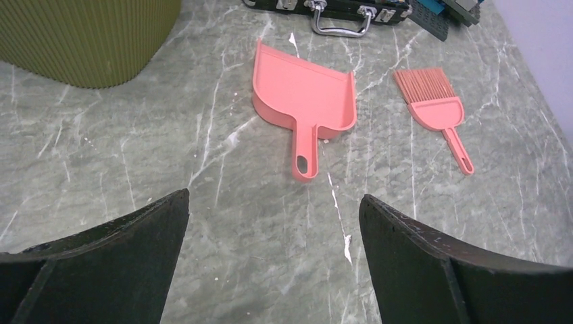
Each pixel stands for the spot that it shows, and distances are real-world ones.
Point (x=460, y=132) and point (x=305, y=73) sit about 29 centimetres from each other.
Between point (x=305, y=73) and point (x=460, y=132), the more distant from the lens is point (x=460, y=132).
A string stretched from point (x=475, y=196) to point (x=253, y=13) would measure 43 centimetres.
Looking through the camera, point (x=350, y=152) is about 39 centimetres away.
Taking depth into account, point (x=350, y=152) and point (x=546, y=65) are 61 centimetres apart.
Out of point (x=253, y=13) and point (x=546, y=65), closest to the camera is point (x=253, y=13).
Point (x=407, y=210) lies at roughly 39 centimetres from the camera.
